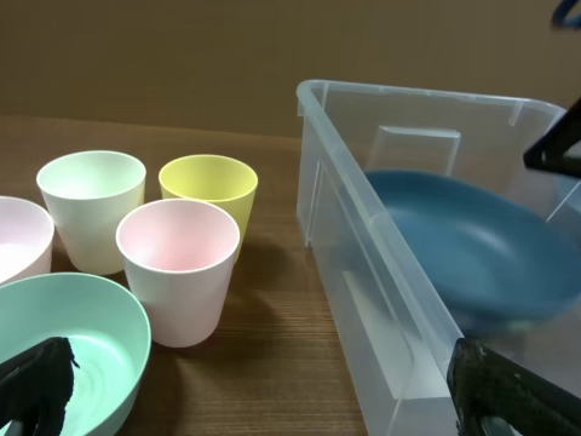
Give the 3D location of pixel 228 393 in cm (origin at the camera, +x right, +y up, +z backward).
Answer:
(-4.0, -11.1, -24.7)

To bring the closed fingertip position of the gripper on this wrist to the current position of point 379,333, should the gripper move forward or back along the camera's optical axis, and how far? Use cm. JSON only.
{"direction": "forward", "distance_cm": 12.0}

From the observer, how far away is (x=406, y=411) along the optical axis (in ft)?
0.618

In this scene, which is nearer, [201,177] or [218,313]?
[218,313]

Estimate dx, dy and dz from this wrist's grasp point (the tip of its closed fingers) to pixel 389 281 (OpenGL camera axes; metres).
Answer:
(0.051, 0.006, -0.082)

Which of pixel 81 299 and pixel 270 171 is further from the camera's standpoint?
pixel 270 171

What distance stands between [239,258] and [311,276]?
0.067 metres

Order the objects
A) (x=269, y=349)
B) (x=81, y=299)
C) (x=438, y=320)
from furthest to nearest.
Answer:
(x=269, y=349), (x=81, y=299), (x=438, y=320)

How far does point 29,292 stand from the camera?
238 millimetres

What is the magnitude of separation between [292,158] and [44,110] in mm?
367

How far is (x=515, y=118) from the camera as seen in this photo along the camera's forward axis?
0.430 meters

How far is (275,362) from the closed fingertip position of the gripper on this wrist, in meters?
0.189

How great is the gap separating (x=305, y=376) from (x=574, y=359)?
21.4cm

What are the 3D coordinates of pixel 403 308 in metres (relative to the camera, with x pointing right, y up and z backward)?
(0.046, -0.037, -0.164)

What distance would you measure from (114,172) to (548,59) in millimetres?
610

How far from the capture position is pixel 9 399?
0.226 ft

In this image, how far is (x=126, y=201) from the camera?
0.276 meters

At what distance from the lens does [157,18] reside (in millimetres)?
497

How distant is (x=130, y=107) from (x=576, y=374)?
1.914 ft

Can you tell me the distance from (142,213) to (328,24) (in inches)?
15.67

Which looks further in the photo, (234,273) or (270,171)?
(270,171)

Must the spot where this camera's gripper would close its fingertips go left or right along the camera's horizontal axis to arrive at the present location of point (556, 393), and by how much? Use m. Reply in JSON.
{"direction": "right", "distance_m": 0.053}

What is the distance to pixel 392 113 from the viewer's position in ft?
1.325

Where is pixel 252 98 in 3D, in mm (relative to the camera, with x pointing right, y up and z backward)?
(-56, 173, -569)

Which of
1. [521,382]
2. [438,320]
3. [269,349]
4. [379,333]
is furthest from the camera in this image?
[269,349]

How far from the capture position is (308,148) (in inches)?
14.07

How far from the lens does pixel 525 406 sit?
0.234 feet
